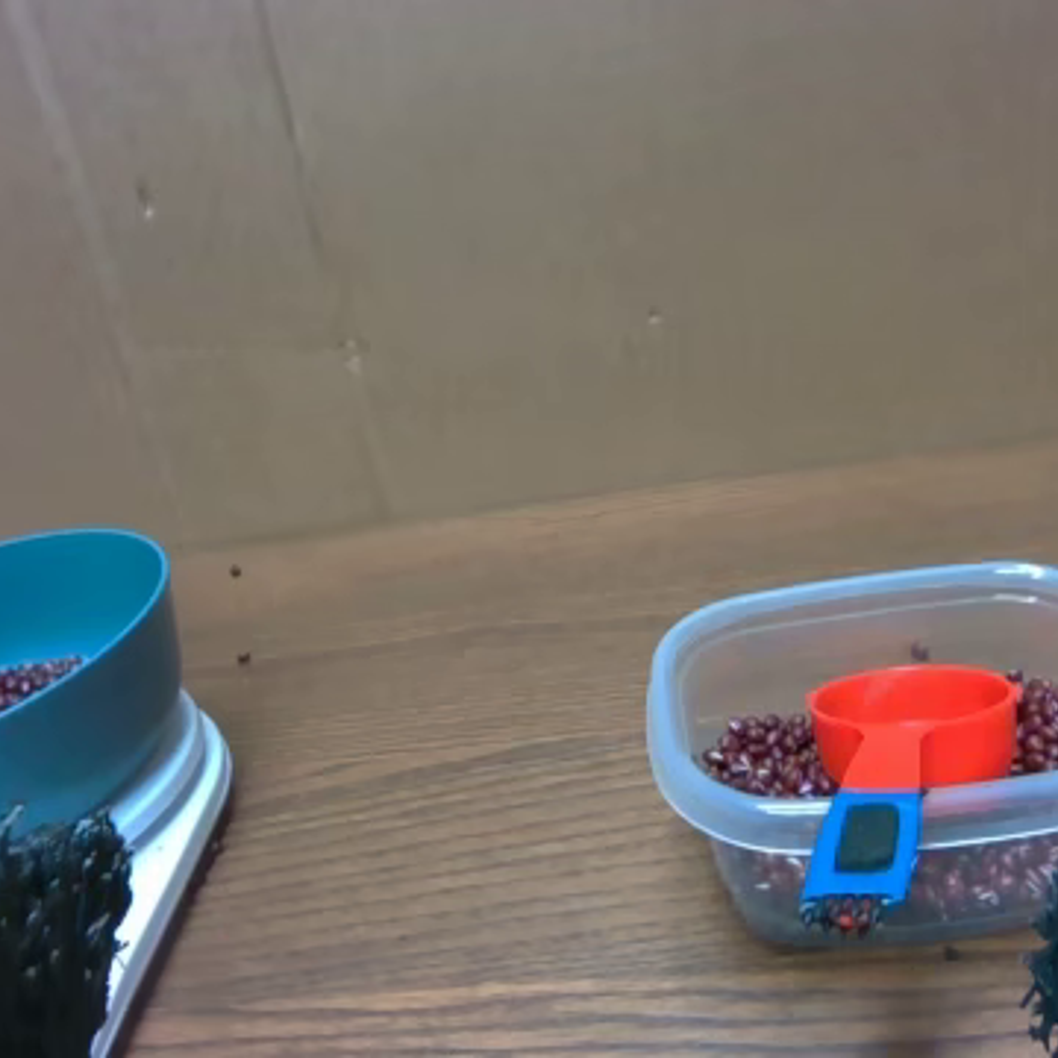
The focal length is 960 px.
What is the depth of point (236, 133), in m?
0.543
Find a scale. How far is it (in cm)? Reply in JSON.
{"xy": [171, 803], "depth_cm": 36.1}
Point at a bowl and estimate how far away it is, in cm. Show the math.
Location: (1000, 615)
Endpoints: (908, 572), (960, 936)
Apparent span = √((960 − 908)² + (936 − 572)²) = 368 px
True span ≈ 12.1 cm
Distance = focal length × true span ÷ apparent span = 960 × 12.1 ÷ 368 = 31.6 cm
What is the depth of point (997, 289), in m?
0.571
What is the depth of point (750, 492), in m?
0.601
